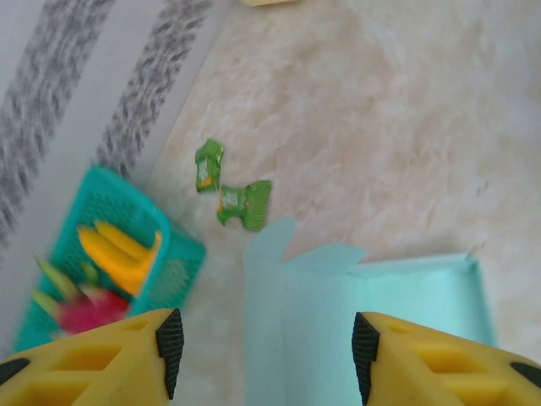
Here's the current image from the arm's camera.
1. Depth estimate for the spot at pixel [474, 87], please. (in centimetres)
31.5 centimetres.
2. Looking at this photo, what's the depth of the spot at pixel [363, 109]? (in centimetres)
38.1 centimetres.
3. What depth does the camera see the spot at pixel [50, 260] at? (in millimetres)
534 millimetres.
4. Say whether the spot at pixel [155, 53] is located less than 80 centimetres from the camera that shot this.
Yes.
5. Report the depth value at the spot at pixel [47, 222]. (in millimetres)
521 millimetres.
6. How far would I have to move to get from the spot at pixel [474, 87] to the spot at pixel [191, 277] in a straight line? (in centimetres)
39.8 centimetres.
